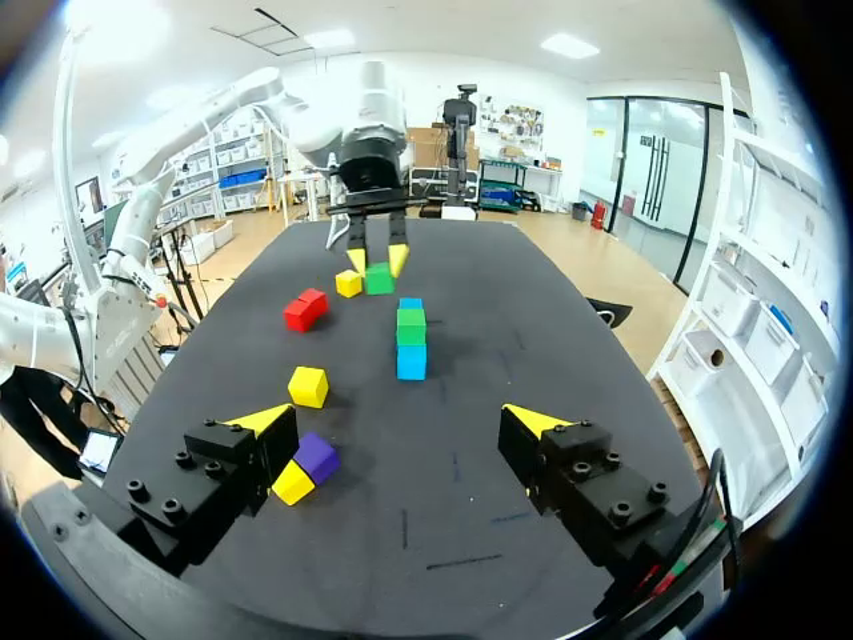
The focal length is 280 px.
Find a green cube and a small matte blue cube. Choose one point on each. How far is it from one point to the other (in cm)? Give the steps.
Green cube: pixel (409, 319), depth ≈ 30.1 cm
Small matte blue cube: pixel (409, 356), depth ≈ 29.5 cm
Gap in the image plane ≈ 3.9 cm
Depth gap = 30.1 − 29.5 = 0.6 cm
Total distance = √(gap in the image plane² + depth gap²) = √(3.9² + 0.6²) = 3.9 cm
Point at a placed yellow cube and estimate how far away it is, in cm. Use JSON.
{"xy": [348, 280], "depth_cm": 43.1}
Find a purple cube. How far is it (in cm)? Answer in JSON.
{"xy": [317, 459], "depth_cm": 19.2}
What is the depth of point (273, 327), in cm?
37.9
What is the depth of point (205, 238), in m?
2.446
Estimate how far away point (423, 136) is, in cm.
344.5
